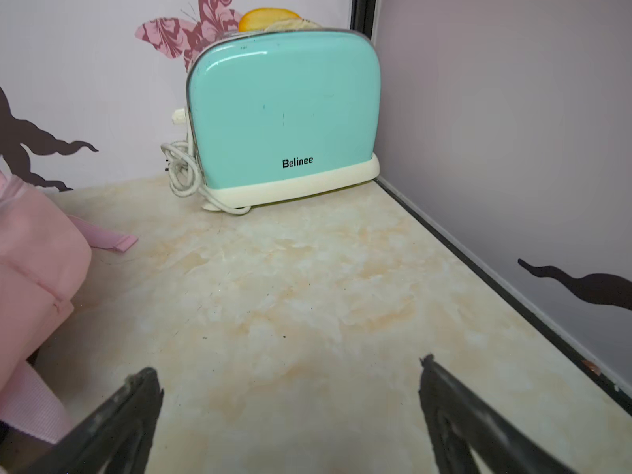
Which is farther from the spot the photo was taken from, point x=574, y=392 or the teal toaster at x=284, y=115?
Farther: the teal toaster at x=284, y=115
How far is point x=531, y=123 from where the picture was taken? Answer in inches. A rough figure will do.
Somewhere near 11 inches.
What's the depth to point x=243, y=317? Answer in inches. A rough figure will do.
10 inches, roughly.
From the camera, how far is point x=242, y=235? Answer in inches. A rough figure will do.
Close to 13 inches.
Could you check which is nearer to the camera, point x=573, y=321 or point x=426, y=142?
That's point x=573, y=321.
What distance is point x=113, y=267 from the camera at? Answer in inches. A rough figure will do.
11 inches from the camera.
